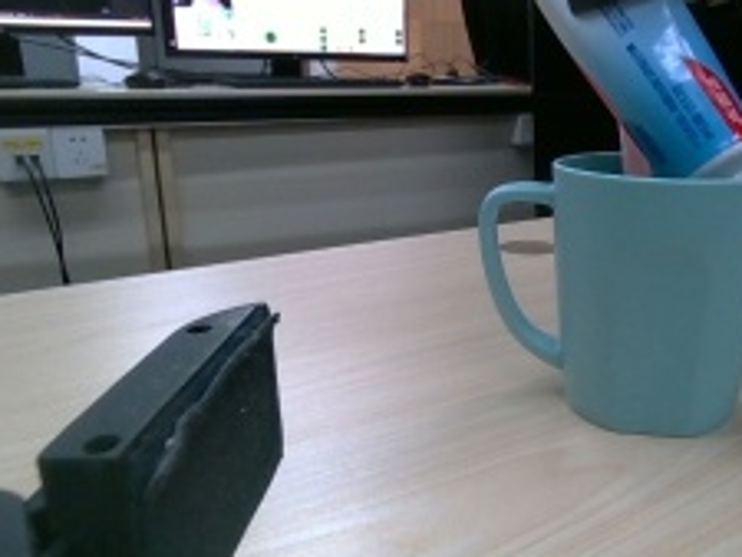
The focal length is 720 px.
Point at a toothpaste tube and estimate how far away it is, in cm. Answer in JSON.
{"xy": [638, 47], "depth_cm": 25.7}
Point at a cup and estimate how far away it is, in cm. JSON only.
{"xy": [664, 238], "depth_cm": 24.5}
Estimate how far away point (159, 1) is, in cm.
159.7
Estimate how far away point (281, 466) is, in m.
0.256
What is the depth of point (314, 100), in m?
1.243
